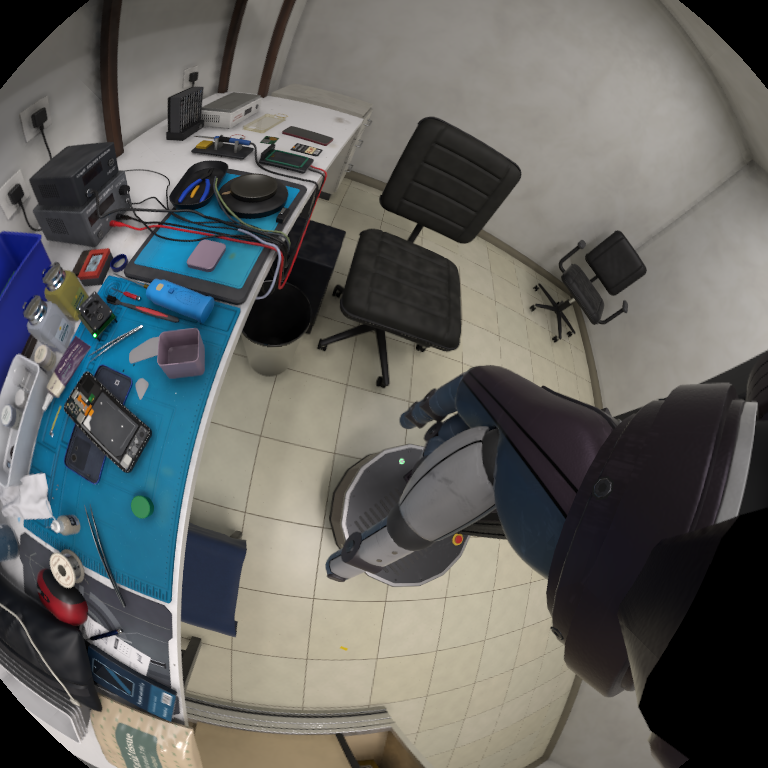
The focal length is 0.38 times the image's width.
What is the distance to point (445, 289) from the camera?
1.043 m

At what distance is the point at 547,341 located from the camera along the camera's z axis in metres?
2.028

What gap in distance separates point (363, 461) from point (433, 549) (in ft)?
1.344

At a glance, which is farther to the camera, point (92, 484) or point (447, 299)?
point (447, 299)

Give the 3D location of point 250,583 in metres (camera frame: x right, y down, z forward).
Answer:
(-0.499, 0.745, 0.832)

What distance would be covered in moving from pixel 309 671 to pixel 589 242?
134.65 inches

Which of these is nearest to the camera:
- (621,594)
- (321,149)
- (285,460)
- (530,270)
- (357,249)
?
(621,594)

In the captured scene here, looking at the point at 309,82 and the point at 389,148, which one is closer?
the point at 309,82

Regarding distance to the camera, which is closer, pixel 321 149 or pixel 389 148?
pixel 321 149

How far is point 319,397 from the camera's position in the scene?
1199mm

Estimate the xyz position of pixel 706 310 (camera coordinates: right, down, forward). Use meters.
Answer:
(2.337, -0.533, 1.119)

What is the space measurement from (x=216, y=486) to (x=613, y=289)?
2.883m

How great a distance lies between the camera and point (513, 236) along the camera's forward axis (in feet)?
6.889

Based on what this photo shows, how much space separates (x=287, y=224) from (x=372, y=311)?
42.3 centimetres

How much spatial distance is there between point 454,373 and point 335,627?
1.348 m

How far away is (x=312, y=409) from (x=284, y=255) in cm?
76.9

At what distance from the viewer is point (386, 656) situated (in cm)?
88.1

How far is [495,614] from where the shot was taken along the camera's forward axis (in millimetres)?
1123

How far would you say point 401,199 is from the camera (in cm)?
92.8

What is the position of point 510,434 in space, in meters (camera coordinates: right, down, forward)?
(0.031, 0.012, 0.066)

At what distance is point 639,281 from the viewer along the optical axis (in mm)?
1745

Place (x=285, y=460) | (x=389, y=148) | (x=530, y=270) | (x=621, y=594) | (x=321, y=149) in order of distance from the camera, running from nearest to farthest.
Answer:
(x=621, y=594) → (x=321, y=149) → (x=285, y=460) → (x=389, y=148) → (x=530, y=270)

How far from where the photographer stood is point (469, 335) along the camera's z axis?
5.489 ft
